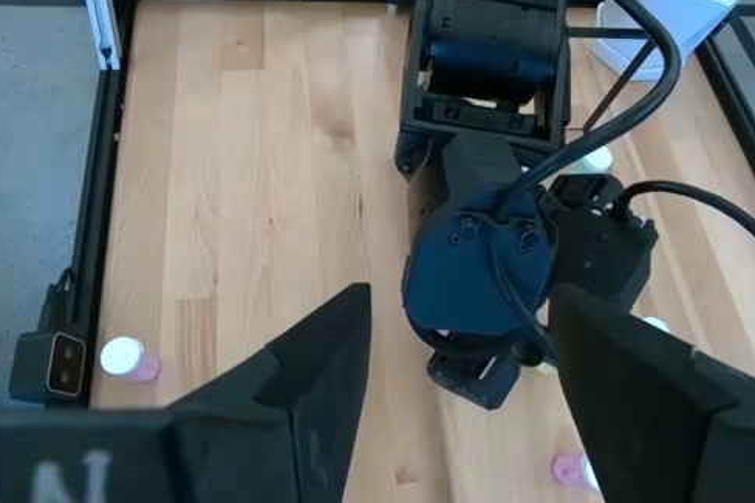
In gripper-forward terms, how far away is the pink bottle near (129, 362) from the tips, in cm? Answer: 20.5
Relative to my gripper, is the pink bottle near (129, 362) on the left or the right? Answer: left
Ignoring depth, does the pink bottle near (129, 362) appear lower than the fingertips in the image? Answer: yes
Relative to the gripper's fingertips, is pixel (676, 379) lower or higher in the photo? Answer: lower
